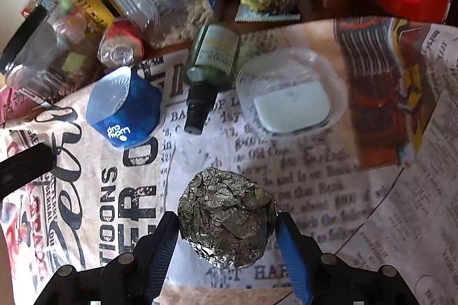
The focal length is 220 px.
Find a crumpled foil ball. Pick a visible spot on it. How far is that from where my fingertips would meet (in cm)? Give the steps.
Where the fingertips would meet: at (226, 223), depth ≈ 12.9 cm
Crumpled foil ball: at (227, 218), depth ≈ 10.6 cm
Ahead = object depth − fingertip depth = 10.6 − 12.9 = -2.3 cm
Right of the fingertips ≈ 0.0 cm
Down from the fingertips ≈ -0.9 cm
Total distance = √(ahead² + right² + down²) = √((-2.3)² + 0.0² + (-0.9)²) = 2.5 cm
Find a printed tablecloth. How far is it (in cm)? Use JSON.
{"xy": [406, 199], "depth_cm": 10.7}
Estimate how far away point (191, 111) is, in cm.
15.0
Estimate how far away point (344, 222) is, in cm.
11.8
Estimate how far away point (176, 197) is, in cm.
15.6
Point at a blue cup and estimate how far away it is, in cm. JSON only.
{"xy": [124, 106], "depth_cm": 15.2}
